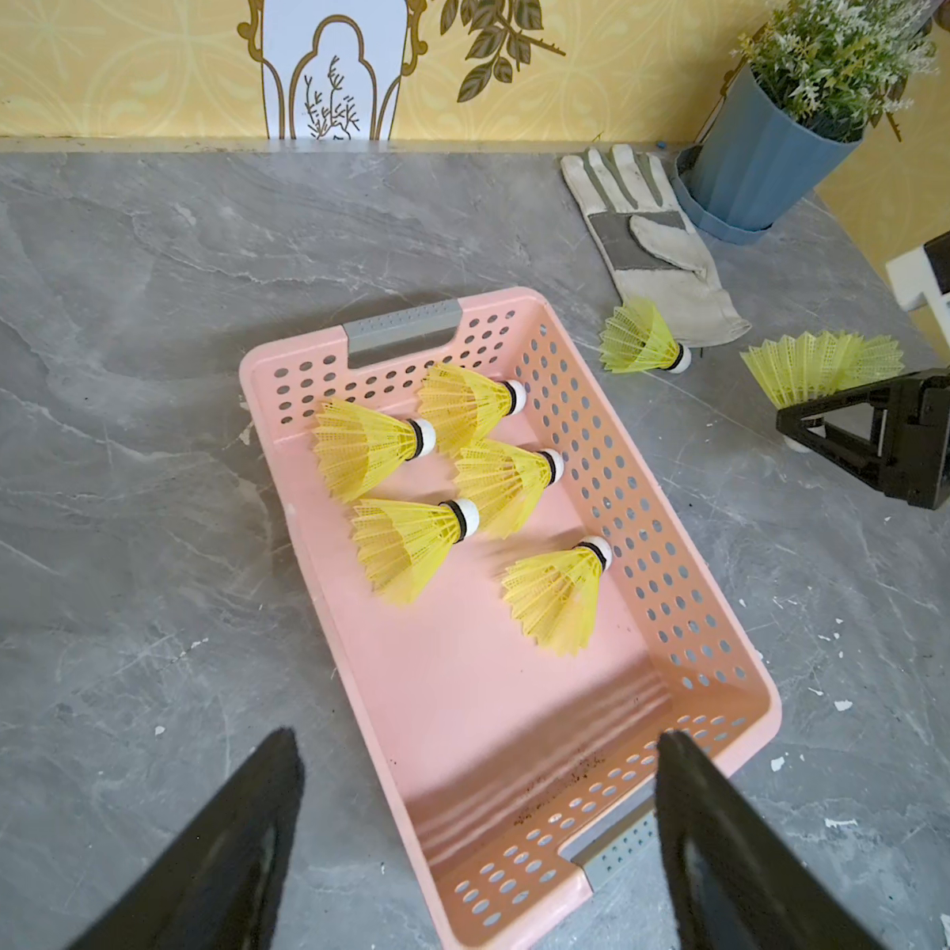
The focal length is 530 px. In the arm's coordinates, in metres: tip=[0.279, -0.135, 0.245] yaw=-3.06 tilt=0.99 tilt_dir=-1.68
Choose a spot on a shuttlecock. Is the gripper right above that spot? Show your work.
Shuttlecock: pixel (404, 532)
Going straight down, the gripper lands at: (370, 763)
Offset right in the picture ≈ 0.013 m
Offset up in the picture ≈ 0.108 m
Picture right, in the arm's axes = (cos(yaw), sin(yaw)) = (cos(-3.06), sin(-3.06)) = (-0.997, -0.082)
Picture up, in the arm's axes = (-sin(yaw), cos(yaw)) = (0.082, -0.997)
Move = offset right * picture right + offset up * picture up = 0.013 * (-0.997, -0.082) + 0.108 * (0.082, -0.997) = (-0.004, -0.109) m
New position = tip + move = (0.279, -0.135) + (-0.004, -0.109) = (0.275, -0.244) m
Length of the move = sqrt((-0.004)^2 + (-0.109)^2) = 0.109 m
Lined up (within 0.02 m)? 0.109 >= 0.02, so no
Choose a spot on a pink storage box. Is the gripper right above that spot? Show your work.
Pink storage box: pixel (509, 737)
Going straight down, the gripper lands at: (370, 763)
Offset right in the picture ≈ 0.092 m
Offset up in the picture ≈ 0.013 m
Picture right, in the arm's axes = (cos(yaw), sin(yaw)) = (cos(-3.06), sin(-3.06)) = (-0.997, -0.082)
Picture up, in the arm's axes = (-sin(yaw), cos(yaw)) = (0.082, -0.997)
Move = offset right * picture right + offset up * picture up = 0.092 * (-0.997, -0.082) + 0.013 * (0.082, -0.997) = (-0.091, -0.021) m
New position = tip + move = (0.279, -0.135) + (-0.091, -0.021) = (0.188, -0.156) m
Length of the move = sqrt((-0.091)^2 + (-0.021)^2) = 0.093 m
Lined up (within 0.02 m)? 0.093 >= 0.02, so no
